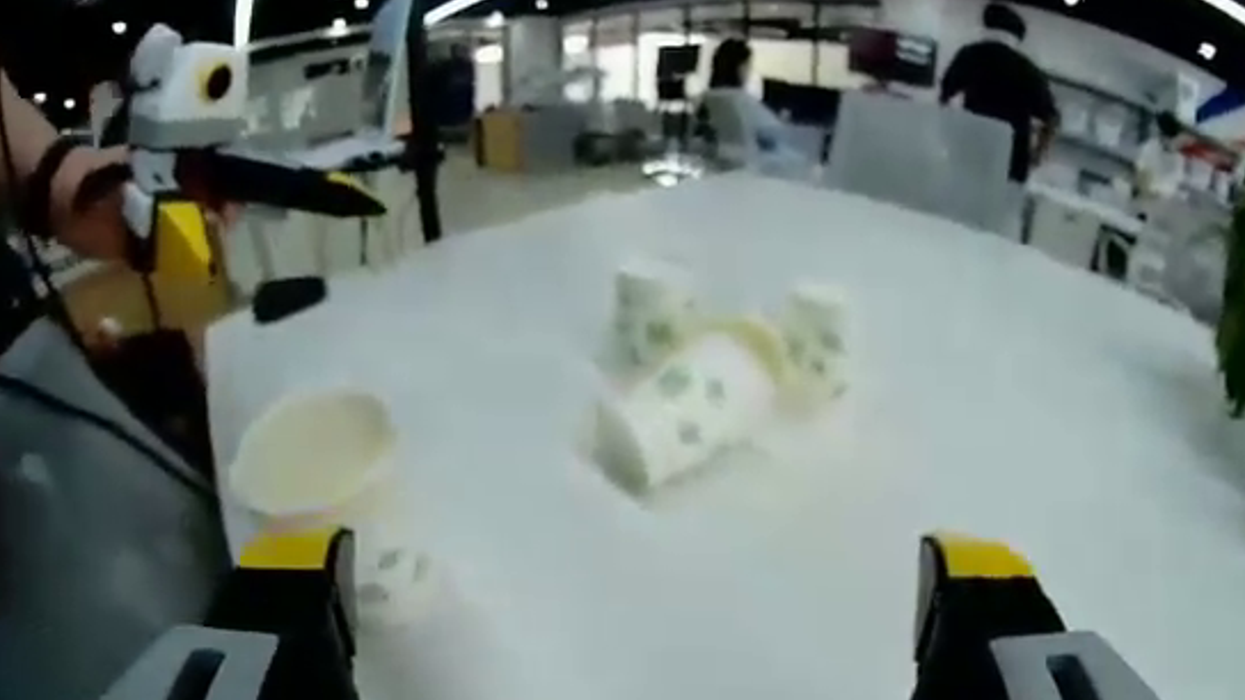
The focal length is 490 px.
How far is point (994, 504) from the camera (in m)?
0.22
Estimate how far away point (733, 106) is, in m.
2.17
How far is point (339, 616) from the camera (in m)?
0.07
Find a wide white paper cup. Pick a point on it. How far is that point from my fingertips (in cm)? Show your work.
Where the fingertips would meet: at (671, 523), depth ≈ 12.8 cm
Wide white paper cup: at (710, 396), depth ≈ 24.9 cm
Ahead = object depth − fingertip depth = 24.9 − 12.8 = 12.1 cm
Right of the fingertips ≈ 3.0 cm
Down from the fingertips ≈ -1.8 cm
Straight-line distance = √(ahead² + right² + down²) = √(12.1² + 3.0² + (-1.8)²) = 12.6 cm
